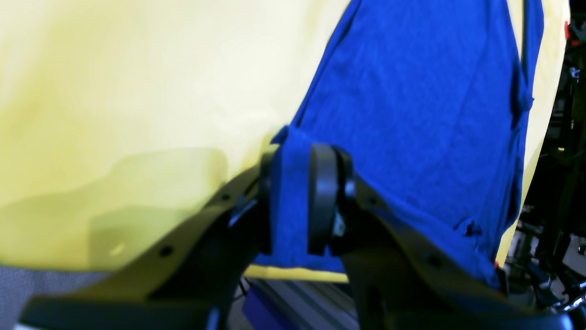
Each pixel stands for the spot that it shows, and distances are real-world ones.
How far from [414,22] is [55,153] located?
260 millimetres

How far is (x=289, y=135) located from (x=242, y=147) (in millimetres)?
31

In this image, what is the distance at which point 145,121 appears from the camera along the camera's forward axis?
121 millimetres

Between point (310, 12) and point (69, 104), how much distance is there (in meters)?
0.133

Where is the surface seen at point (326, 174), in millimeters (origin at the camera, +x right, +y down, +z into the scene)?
(12, 3, 89)

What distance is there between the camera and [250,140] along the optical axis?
15.6cm

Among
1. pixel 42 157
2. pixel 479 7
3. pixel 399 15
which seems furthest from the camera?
pixel 479 7

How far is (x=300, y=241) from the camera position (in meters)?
0.191

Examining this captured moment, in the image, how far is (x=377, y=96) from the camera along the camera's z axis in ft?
0.696

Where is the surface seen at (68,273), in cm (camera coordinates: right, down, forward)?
(-9.8, 4.7, 11.5)

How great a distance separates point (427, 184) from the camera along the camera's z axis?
11.56 inches

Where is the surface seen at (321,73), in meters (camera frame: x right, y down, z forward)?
(0.019, -0.061, 0.175)

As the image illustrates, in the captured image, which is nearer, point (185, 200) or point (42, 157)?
point (42, 157)

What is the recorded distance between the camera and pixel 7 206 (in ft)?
0.326

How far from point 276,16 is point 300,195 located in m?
0.111

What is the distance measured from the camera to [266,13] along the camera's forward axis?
0.143 meters

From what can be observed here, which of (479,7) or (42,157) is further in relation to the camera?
(479,7)

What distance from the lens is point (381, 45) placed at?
0.203m

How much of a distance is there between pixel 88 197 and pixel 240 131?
0.252 ft

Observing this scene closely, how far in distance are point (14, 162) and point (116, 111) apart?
0.039 m

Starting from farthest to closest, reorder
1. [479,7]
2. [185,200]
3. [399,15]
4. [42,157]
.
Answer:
[479,7]
[399,15]
[185,200]
[42,157]

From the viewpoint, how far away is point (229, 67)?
13.8 cm
